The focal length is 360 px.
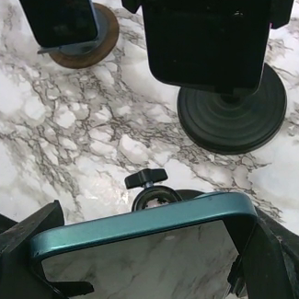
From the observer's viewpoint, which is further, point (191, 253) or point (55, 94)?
point (55, 94)

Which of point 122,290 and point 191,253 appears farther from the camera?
point 122,290

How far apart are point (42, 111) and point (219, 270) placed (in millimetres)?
340

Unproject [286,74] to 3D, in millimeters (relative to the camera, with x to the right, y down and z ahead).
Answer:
(146, -80, 382)

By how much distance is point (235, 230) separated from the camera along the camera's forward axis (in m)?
0.110

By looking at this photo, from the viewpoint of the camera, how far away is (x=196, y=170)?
36.5cm

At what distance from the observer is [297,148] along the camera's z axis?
35.1 centimetres

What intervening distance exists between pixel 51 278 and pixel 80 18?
319 mm

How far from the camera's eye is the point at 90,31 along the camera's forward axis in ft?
1.276

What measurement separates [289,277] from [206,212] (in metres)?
0.027

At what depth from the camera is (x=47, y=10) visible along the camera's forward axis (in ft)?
1.239

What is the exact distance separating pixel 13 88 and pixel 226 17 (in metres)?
0.333

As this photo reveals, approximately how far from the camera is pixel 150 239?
0.103 meters

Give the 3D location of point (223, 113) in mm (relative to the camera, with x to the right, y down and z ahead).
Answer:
(74, -36, 363)

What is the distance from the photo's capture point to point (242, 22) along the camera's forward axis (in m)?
0.187

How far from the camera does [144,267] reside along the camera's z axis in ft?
0.402

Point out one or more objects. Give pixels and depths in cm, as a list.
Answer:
- phone (135,264): 11.9 cm

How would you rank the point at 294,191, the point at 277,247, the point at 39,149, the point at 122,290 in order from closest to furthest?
the point at 277,247 → the point at 122,290 → the point at 294,191 → the point at 39,149
